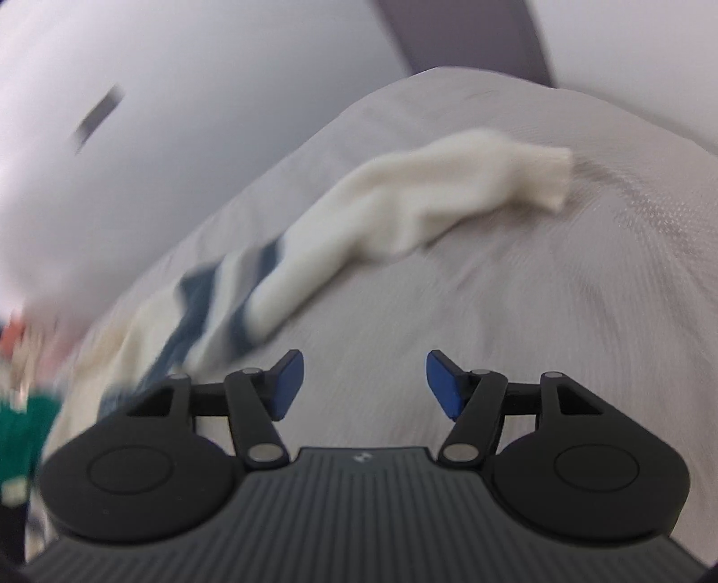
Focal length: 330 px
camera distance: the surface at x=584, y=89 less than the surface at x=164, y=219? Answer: Yes.
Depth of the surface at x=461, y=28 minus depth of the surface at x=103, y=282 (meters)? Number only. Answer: -0.487
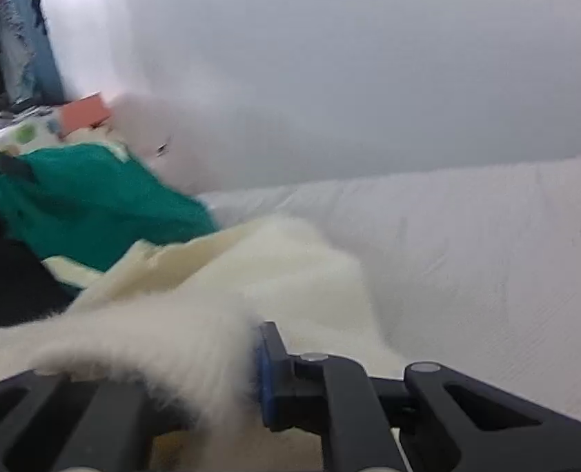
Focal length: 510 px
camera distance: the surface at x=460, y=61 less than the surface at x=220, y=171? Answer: Yes.
